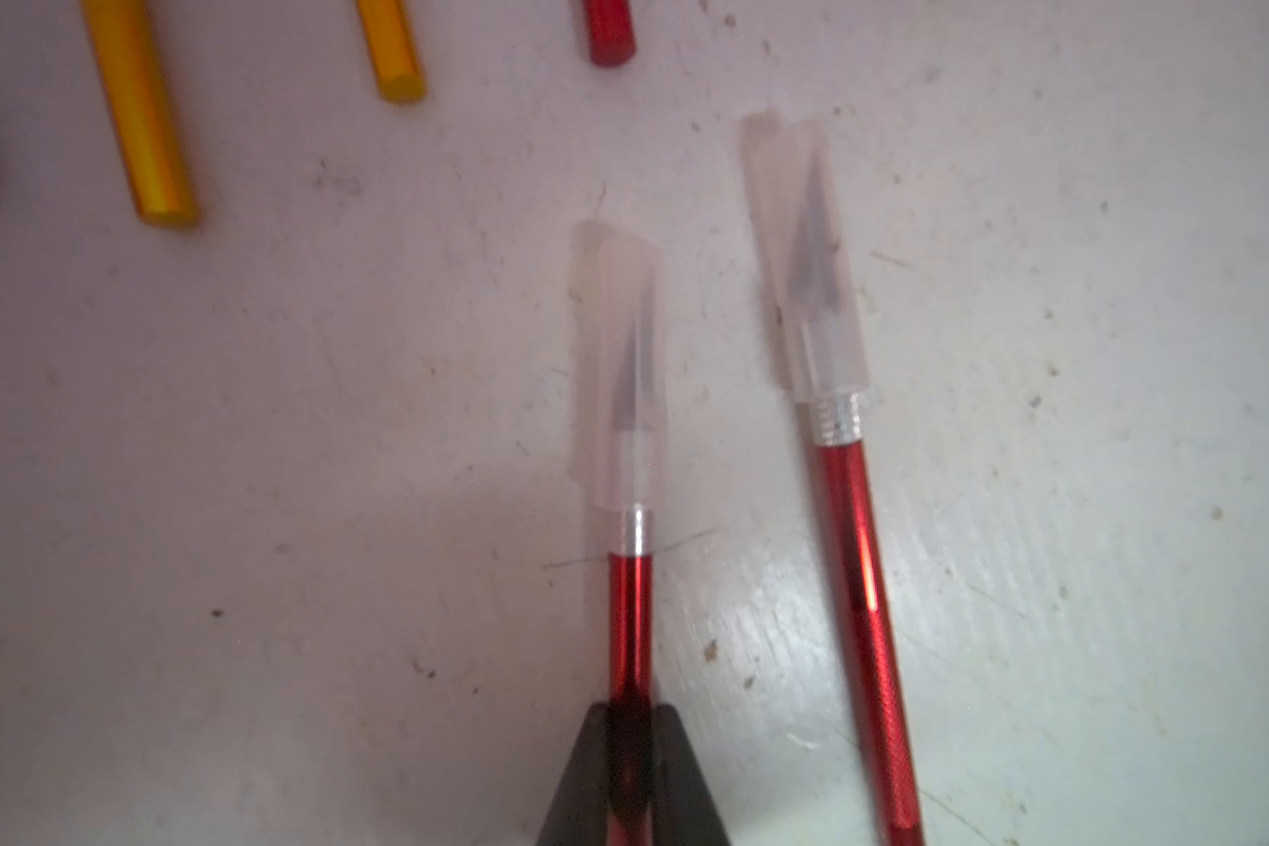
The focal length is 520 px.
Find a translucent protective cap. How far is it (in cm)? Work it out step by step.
Position in the image: (793, 205)
Endpoints: (777, 117), (830, 399)
Span in pixels = √((830 - 777)² + (399 - 117)²) = 287 px
Real span ≈ 4.6 cm
Distance from the camera = focal length · real span / span in pixels = 520 · 4.6 / 287 = 8.3 cm
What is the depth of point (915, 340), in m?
0.094
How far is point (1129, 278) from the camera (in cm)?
9.6
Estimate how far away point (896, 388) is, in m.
0.095
